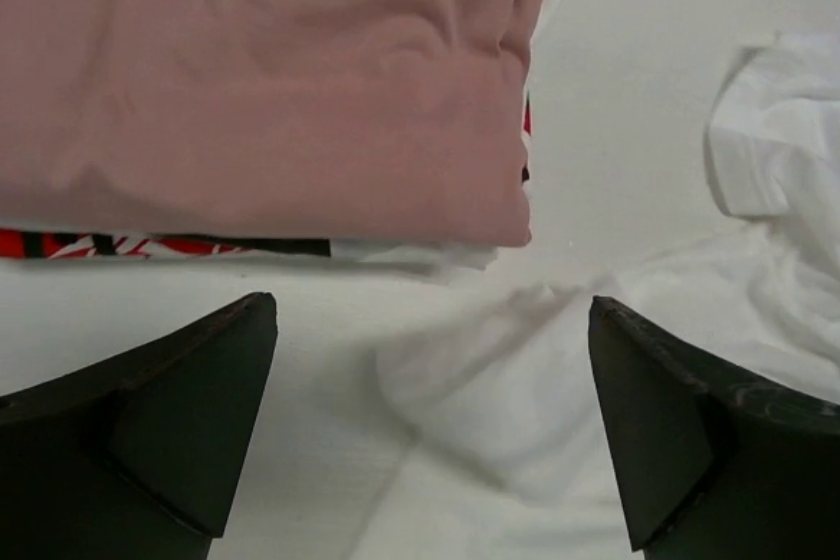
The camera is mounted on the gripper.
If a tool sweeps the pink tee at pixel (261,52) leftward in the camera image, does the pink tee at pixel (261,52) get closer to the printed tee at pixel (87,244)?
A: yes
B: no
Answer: A
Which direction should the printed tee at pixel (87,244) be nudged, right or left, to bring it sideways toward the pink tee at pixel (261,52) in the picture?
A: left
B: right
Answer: B
